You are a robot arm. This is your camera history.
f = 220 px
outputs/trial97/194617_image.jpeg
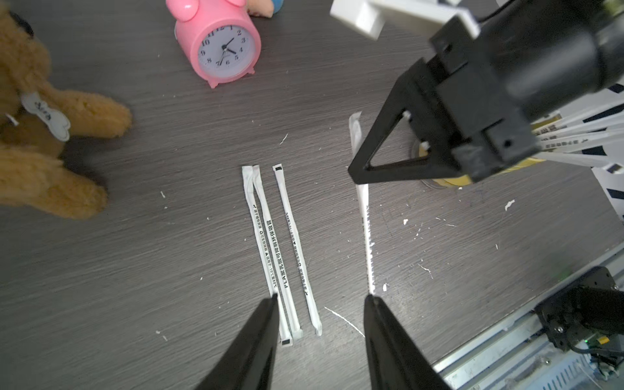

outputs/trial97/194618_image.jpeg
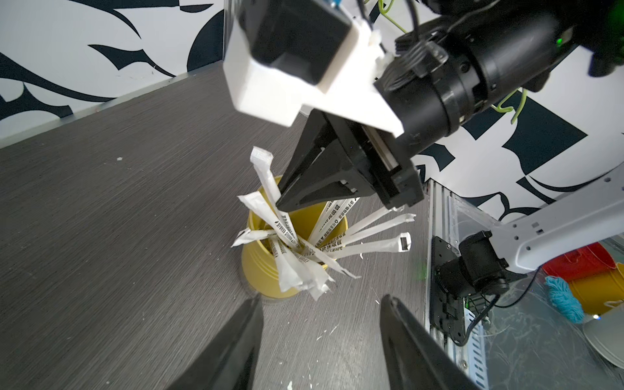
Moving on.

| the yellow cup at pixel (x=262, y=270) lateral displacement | Left by 6.2cm. |
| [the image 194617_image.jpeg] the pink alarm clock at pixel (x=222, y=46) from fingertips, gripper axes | Left by 13.3cm, up by 11.5cm and forward by 28.9cm. |
